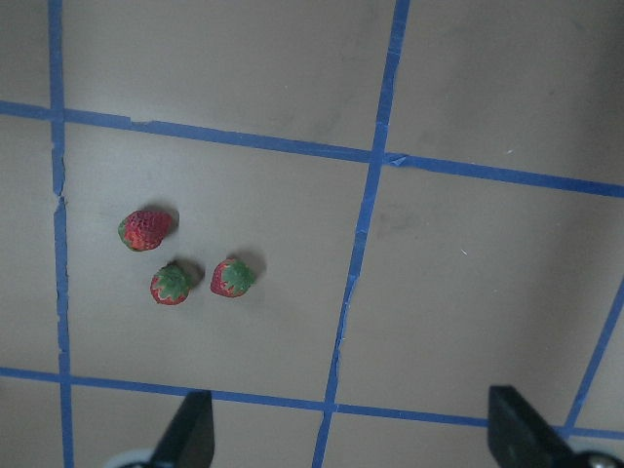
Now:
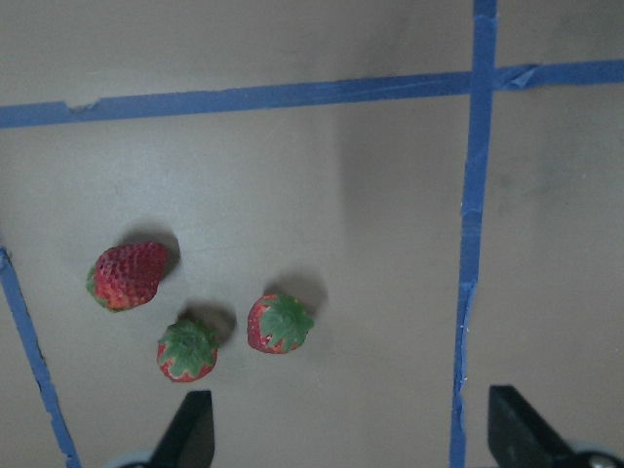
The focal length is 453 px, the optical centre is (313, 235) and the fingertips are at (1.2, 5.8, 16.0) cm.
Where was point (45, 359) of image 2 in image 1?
[68, 277]
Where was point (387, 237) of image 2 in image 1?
[309, 238]
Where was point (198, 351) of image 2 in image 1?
[179, 285]
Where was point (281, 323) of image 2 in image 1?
[235, 276]
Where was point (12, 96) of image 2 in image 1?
[97, 106]
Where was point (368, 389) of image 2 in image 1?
[280, 335]
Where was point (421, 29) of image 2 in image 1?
[347, 123]
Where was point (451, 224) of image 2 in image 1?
[348, 237]
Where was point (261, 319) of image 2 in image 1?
[223, 271]
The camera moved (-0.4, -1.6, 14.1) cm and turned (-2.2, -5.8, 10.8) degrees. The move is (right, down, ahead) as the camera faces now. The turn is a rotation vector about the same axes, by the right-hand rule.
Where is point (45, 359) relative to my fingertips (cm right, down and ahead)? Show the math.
In image 1: (68, 277)
Lens distortion: small
With the camera's turn undone = (68, 277) rotated by (2.2, 5.8, -10.8) degrees = (135, 297)
Shift in x = 135 - 45 = 90 px
Pixels from centre = 135 - 313 = -178 px
Depth = (focal length × move right - pixels from centre × move ahead) / shift = (453 × (-0.4) - (-178) × 14.1) / 90 = (-181.2 - (-2509.8)) / 90 = 2328.6 / 90 = 25.9 cm
Right of the camera = (x - centre x) × depth / focal length = (45 - 313) × 25.9 / 453 = -15.3 cm
Down from the camera = (y - centre y) × depth / focal length = (359 - 235) × 25.9 / 453 = 7.1 cm
Offset = (right, down, depth) - fingertips = (-15.3, 7.1, 25.9) - (1.2, 5.8, 16.0) = (-16.5, 1.3, 9.9) cm
Is that point where the fingertips would close? no
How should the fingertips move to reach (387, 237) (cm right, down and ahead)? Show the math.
In image 1: (309, 238)
Lens distortion: small
With the camera's turn undone = (309, 238) rotated by (2.2, 5.8, -10.8) degrees = (354, 217)
Shift in x = 354 - 387 = -33 px
Pixels from centre = 354 - 313 = 41 px
Depth = (focal length × move right - pixels from centre × move ahead) / shift = (453 × (-0.4) - 41 × 14.1) / (-33) = (-181.2 - 578.1) / (-33) = -759.3 / (-33) = 23.0 cm
Right of the camera = (x - centre x) × depth / focal length = (387 - 313) × 23.0 / 453 = 3.8 cm
Down from the camera = (y - centre y) × depth / focal length = (237 - 235) × 23.0 / 453 = 0.1 cm
Offset = (right, down, depth) - fingertips = (3.8, 0.1, 23.0) - (1.2, 5.8, 16.0) = (2.6, -5.7, 7.0) cm
Is that point where the fingertips would close? no
